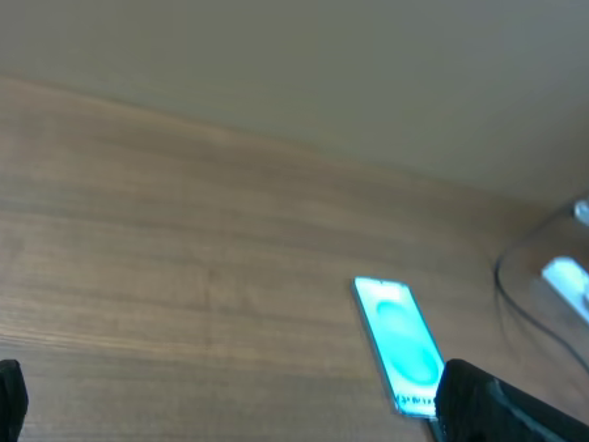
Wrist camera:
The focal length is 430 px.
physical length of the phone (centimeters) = 14.6
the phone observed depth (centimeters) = 41.4
